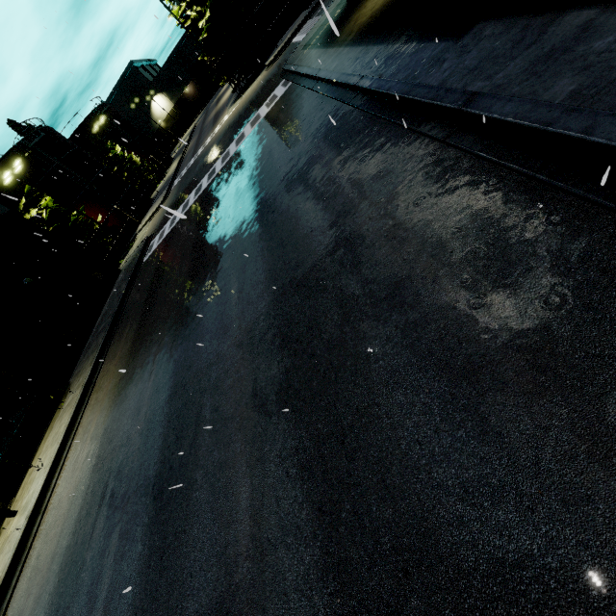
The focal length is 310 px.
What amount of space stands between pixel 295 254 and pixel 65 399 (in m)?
14.8

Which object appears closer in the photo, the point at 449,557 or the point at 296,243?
the point at 449,557

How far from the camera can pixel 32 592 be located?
291 inches

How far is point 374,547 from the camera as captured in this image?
9.37ft

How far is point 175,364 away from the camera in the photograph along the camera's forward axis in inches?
326

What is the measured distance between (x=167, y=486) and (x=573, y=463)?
6.06 m

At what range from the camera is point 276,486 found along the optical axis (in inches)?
156

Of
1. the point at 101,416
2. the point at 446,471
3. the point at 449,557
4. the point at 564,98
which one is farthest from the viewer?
the point at 101,416

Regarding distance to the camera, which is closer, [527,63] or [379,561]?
[379,561]

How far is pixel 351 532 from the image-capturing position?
3.06 meters

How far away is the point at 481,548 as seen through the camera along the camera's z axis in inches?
92.7

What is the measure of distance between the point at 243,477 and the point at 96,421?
351 inches

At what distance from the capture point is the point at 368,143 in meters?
6.93

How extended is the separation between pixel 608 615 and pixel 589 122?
4107mm

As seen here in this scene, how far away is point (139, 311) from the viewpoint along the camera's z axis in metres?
14.5

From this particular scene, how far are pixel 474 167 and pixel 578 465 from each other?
3.79 m

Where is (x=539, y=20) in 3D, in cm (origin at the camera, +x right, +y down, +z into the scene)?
(341, -423, 454)

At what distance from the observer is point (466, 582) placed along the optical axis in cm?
232

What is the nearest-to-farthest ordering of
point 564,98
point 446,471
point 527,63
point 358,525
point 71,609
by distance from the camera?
point 446,471
point 358,525
point 564,98
point 527,63
point 71,609

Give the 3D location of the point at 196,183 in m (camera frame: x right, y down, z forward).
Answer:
(-7.97, -8.94, 22.09)

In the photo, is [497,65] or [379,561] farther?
[497,65]

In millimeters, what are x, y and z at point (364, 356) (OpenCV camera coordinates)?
(738, 637, 4039)

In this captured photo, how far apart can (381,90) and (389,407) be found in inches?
284
